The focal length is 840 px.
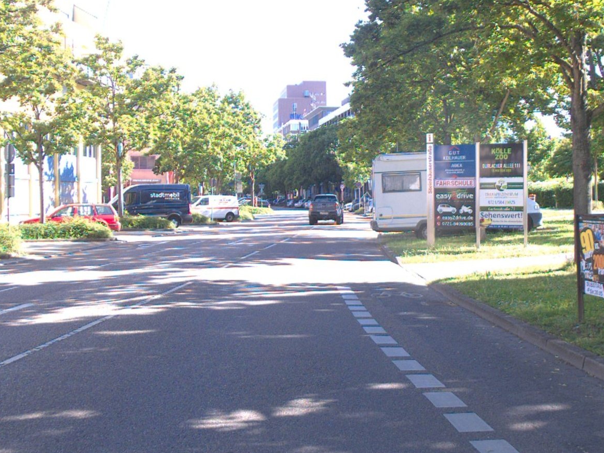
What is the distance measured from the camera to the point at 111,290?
1505 centimetres

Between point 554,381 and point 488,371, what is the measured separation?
2.22 feet

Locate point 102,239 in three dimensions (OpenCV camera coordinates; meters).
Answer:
(-8.19, 0.52, 34.57)

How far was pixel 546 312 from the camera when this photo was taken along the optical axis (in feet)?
34.3

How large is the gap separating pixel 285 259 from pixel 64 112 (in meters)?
16.1

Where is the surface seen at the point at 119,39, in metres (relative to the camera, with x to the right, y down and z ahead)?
(-9.57, -9.31, 43.78)

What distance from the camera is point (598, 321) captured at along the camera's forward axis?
956 centimetres

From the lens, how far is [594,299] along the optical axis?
1151 cm

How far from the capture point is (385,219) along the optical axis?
2869 centimetres

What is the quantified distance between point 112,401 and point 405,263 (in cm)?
1449

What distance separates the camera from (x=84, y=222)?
34857 millimetres

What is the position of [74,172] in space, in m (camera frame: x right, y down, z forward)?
(-15.38, -3.47, 56.87)

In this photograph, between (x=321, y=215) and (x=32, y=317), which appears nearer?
(x=32, y=317)

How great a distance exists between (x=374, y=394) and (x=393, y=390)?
0.26 meters

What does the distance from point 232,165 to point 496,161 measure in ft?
162

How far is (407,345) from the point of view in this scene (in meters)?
9.19

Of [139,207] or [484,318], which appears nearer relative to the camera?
[484,318]

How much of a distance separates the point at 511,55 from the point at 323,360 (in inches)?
382

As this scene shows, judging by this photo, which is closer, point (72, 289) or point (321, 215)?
point (72, 289)

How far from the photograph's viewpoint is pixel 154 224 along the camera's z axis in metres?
45.7

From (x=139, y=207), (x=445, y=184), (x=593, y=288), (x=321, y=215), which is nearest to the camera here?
(x=593, y=288)

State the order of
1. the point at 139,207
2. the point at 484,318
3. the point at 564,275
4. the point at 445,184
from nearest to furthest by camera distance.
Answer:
the point at 484,318, the point at 564,275, the point at 445,184, the point at 139,207

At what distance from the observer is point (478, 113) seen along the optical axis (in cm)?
2503
